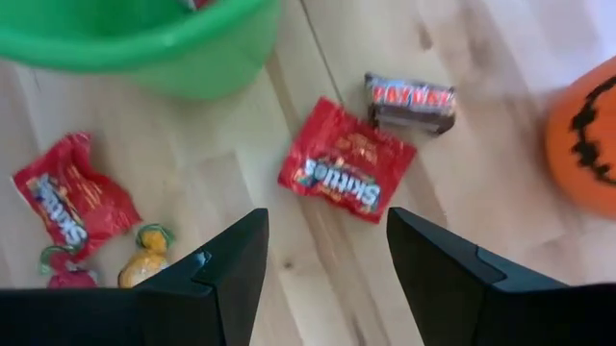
1. Is less or more of the wrapped bar found on the photo's left half than on its right half?
(A) less
(B) more
(A) less
2. In a left-to-right scan of the image, is the wrapped bar met after or before the midpoint?
(A) after
(B) before
(A) after
